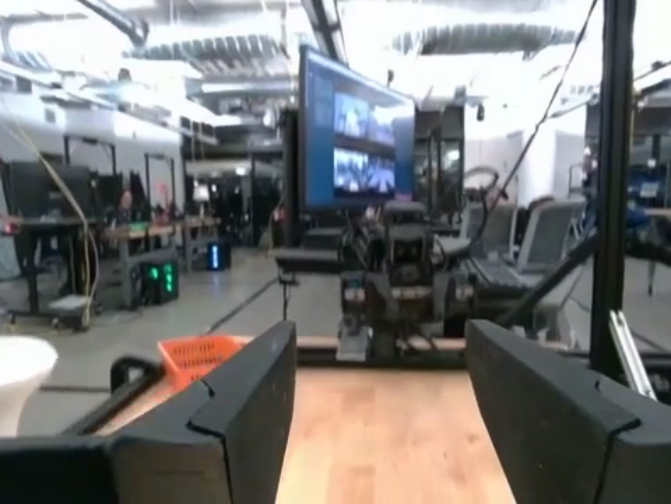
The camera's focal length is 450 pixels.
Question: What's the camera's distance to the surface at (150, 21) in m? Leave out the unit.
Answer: 4.58

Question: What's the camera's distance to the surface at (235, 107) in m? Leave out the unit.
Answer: 5.84

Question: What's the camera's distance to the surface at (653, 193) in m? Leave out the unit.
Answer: 5.09

